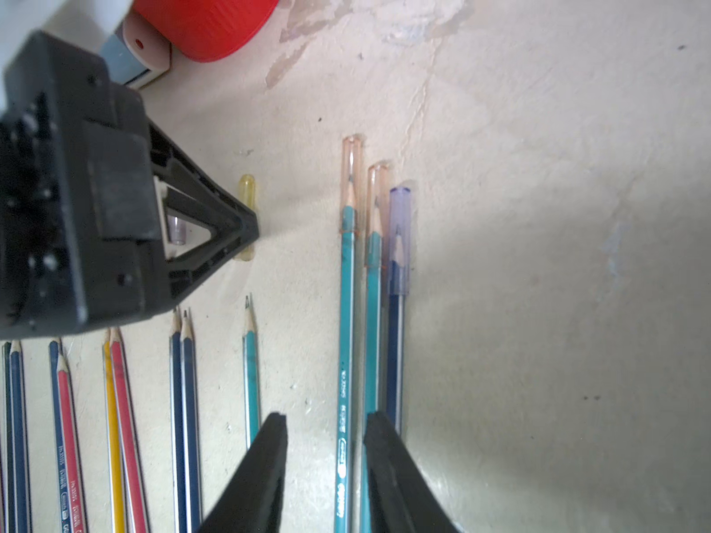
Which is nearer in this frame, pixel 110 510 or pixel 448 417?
pixel 448 417

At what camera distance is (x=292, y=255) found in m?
0.165

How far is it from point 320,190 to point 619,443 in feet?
0.518

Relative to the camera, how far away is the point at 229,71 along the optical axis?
0.198 m

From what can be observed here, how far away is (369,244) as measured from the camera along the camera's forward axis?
148mm

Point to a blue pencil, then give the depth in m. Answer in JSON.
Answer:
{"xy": [396, 323], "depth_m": 0.140}

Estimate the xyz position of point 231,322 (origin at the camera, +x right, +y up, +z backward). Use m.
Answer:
(-0.073, -0.031, -0.170)

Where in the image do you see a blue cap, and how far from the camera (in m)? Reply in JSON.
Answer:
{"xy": [398, 231], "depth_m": 0.145}

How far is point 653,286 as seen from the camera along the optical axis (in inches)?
4.78

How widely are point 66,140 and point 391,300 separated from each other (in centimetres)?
12.3

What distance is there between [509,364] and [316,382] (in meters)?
0.087

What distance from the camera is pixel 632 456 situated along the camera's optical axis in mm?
116

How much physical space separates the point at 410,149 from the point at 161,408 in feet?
0.669

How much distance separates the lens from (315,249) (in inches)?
6.37

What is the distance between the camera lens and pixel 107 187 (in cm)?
7.1

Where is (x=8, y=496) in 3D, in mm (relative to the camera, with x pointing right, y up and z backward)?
(-261, -162, -200)

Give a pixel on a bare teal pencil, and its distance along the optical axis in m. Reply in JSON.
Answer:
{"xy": [251, 368], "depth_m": 0.157}

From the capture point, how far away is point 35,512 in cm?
19.7

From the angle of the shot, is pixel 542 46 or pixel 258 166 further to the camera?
pixel 258 166
